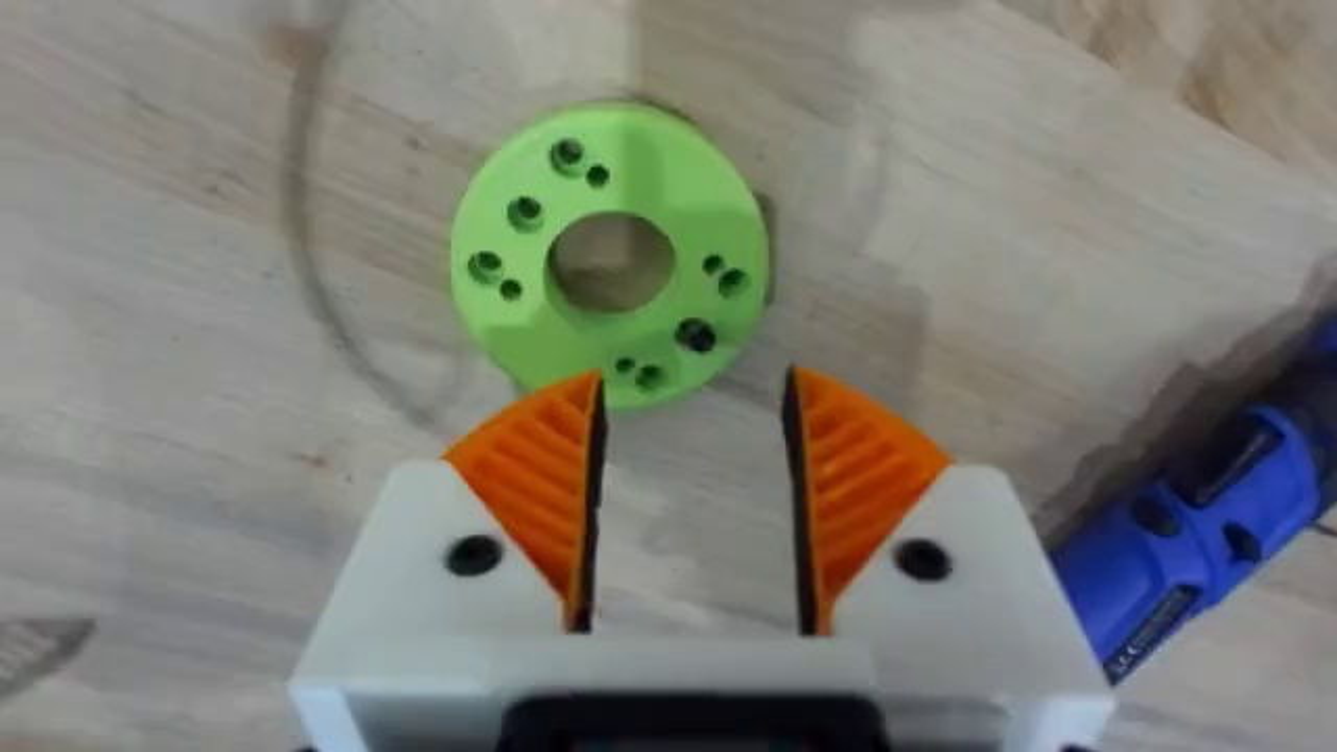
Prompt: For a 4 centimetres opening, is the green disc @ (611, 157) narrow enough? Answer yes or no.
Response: No

